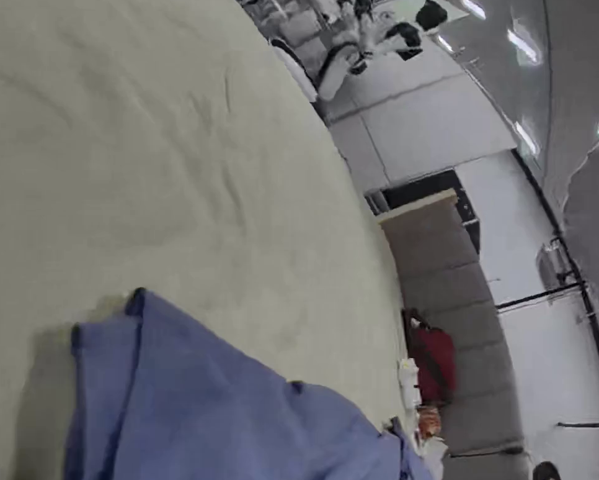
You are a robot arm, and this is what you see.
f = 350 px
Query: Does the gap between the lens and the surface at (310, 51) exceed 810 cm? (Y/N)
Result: N
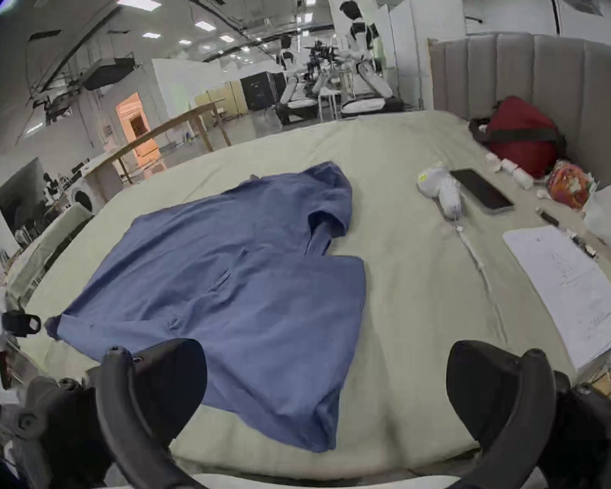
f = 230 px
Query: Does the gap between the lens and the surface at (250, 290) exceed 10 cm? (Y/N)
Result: Y
